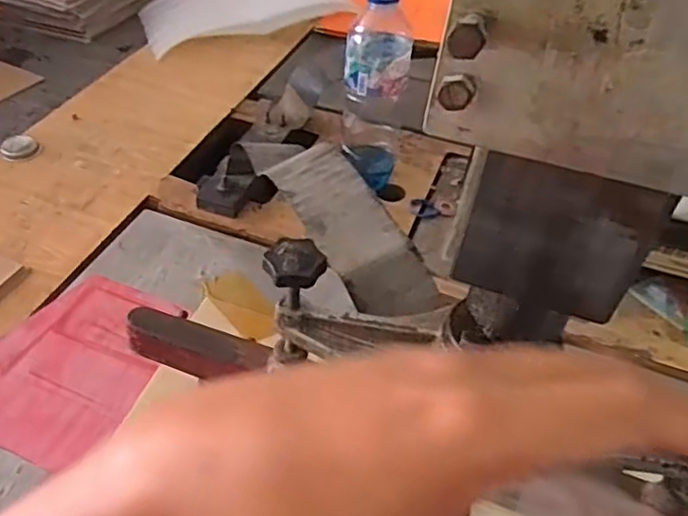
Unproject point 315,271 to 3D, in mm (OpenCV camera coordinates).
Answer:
(-17, 8, 358)

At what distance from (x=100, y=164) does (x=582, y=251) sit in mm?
625

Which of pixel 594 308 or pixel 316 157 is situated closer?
pixel 594 308

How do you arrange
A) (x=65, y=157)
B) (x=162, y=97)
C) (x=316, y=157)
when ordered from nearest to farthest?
1. (x=316, y=157)
2. (x=65, y=157)
3. (x=162, y=97)

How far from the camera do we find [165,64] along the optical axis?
0.959 m

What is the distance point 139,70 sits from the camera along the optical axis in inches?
36.94

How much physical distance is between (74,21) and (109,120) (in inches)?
12.22

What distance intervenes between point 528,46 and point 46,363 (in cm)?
46.5

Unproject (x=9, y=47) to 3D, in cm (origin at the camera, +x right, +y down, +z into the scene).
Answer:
(-52.8, -33.4, 94.9)

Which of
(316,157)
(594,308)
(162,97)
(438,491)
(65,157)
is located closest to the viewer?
(438,491)

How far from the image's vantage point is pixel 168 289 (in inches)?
23.76

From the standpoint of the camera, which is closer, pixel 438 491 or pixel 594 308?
pixel 438 491

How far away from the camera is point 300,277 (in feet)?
1.155

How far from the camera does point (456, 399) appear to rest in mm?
173

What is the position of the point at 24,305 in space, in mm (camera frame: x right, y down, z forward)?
(-301, 45, 561)

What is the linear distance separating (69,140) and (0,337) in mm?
340

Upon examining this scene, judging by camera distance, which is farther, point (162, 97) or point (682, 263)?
point (162, 97)

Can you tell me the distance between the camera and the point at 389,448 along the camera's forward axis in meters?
0.171

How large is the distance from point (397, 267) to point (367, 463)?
27.6 cm

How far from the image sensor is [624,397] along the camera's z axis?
17.9 cm

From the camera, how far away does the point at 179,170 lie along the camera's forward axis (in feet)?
2.496

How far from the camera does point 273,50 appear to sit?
3.318ft

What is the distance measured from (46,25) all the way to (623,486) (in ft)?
3.354
